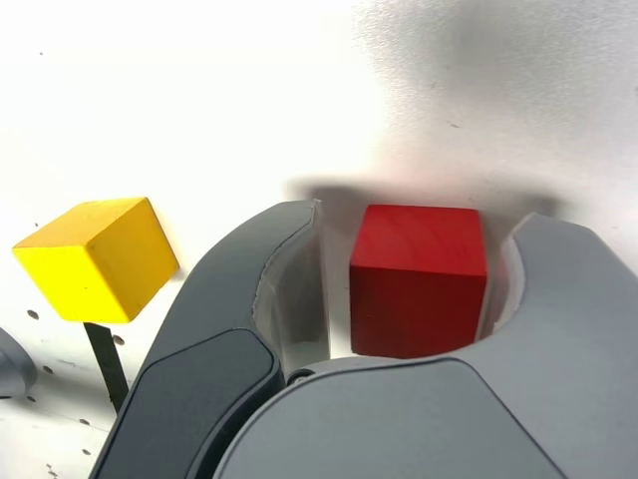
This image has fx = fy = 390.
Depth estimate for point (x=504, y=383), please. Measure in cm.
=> 5.7cm
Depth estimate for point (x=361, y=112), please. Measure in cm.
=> 13.0cm
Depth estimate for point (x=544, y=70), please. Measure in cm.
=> 11.0cm
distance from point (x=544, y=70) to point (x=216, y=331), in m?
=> 0.113m
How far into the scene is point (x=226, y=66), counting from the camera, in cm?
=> 13.3cm
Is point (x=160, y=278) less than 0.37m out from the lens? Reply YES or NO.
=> YES
